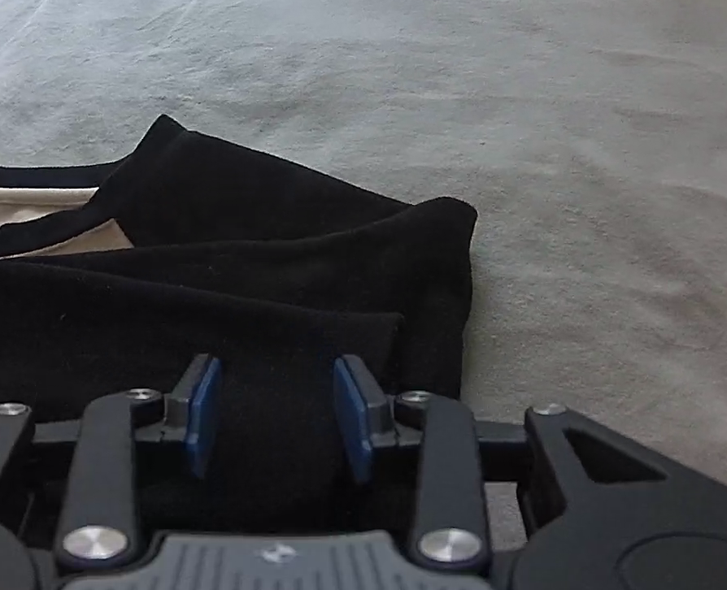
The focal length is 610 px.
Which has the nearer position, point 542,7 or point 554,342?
point 554,342

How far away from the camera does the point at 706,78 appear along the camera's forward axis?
294 millimetres

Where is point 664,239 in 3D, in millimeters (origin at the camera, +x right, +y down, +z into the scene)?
(125, -19, 226)

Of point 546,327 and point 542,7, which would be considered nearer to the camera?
point 546,327

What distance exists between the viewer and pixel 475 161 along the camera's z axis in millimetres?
262

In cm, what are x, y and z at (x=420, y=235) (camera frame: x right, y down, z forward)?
(2.0, -2.1, 21.0)

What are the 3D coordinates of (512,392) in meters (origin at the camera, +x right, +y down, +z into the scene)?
(0.049, 0.032, 0.193)

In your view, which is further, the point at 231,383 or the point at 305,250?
the point at 305,250

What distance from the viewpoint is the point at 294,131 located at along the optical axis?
28.7cm

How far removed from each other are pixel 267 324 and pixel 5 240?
5.51 inches

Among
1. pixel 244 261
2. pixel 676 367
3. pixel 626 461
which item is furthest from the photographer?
pixel 244 261

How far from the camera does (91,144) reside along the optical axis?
295mm

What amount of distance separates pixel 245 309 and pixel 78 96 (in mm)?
227

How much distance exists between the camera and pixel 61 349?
0.646ft

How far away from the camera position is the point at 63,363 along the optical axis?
0.192 meters

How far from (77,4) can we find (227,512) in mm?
471

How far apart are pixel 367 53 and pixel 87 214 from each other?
0.607 feet

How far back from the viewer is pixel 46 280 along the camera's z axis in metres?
0.214

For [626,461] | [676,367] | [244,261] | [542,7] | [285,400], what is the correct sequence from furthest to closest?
[542,7], [244,261], [676,367], [285,400], [626,461]

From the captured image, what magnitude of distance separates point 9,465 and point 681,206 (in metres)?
0.258

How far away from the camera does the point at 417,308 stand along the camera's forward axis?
0.655ft

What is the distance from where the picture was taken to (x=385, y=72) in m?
0.315

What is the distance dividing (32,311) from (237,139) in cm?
13.3
